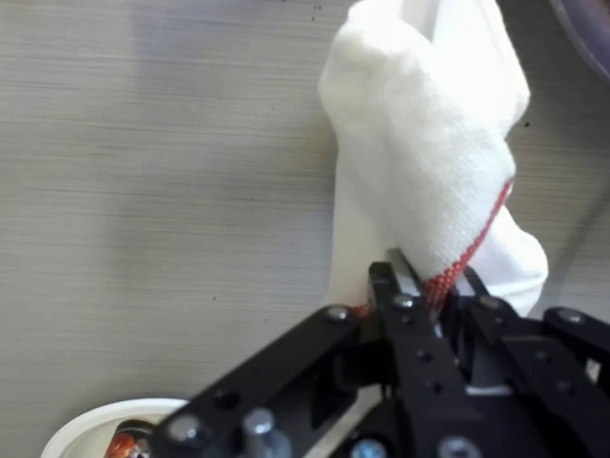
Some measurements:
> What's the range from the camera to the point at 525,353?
0.098 meters.
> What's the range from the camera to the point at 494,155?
0.135 meters.
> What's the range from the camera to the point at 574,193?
0.309 meters.
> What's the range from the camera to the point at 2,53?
0.284 meters.
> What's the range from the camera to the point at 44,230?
0.333 meters.
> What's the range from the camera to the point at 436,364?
0.094 meters.
